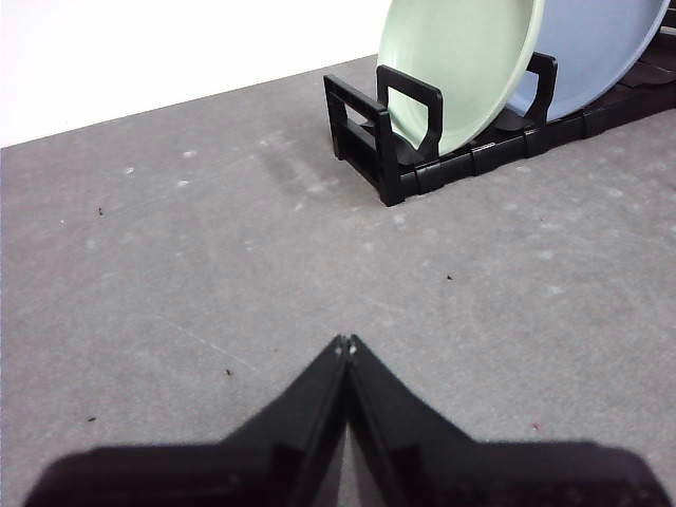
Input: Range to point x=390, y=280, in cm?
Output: Approximately 31.0 cm.
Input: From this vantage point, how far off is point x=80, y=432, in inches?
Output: 9.7 in or so.
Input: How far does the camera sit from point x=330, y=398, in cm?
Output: Roughly 9.7 cm from the viewpoint.
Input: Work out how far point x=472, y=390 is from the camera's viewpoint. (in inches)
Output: Depth: 9.3 in.
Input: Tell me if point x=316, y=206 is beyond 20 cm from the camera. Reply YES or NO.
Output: YES
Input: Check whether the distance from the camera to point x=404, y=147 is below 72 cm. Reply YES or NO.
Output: YES
